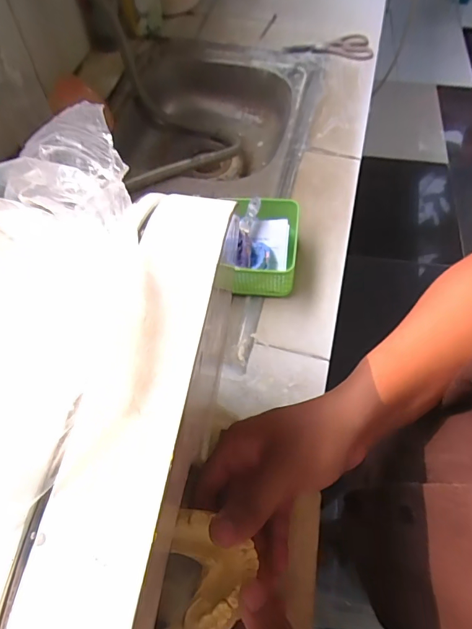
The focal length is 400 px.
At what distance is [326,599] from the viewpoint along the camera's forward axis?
108.5 cm

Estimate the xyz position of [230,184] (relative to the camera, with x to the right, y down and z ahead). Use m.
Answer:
(-0.012, -0.227, 0.708)

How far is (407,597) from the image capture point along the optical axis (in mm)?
300

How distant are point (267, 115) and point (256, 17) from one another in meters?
0.212

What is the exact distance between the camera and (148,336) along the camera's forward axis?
0.491ft

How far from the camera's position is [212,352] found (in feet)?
1.757

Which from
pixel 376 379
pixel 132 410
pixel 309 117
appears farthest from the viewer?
pixel 309 117

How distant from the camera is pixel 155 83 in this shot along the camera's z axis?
87.7 centimetres

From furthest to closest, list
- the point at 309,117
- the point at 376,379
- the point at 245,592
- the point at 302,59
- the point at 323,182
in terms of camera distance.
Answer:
the point at 302,59, the point at 309,117, the point at 323,182, the point at 376,379, the point at 245,592

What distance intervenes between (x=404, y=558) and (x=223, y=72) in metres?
0.937

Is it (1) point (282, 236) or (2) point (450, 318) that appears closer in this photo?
(2) point (450, 318)

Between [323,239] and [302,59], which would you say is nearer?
[323,239]

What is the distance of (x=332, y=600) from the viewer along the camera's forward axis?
1.082 meters

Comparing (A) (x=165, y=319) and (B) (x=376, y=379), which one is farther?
(B) (x=376, y=379)

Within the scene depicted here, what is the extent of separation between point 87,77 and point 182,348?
3.342ft

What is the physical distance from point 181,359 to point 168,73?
3.094 feet

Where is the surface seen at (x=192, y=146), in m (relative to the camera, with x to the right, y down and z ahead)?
(-0.105, -0.396, 0.950)

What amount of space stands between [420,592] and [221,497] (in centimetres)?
15.5

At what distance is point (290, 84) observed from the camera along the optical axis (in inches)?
33.42

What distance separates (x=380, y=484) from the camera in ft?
1.098

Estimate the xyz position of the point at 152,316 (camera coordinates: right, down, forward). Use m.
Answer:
(-0.033, 0.001, 0.154)

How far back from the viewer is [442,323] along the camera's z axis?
0.326 meters

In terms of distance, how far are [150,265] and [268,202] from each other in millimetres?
461
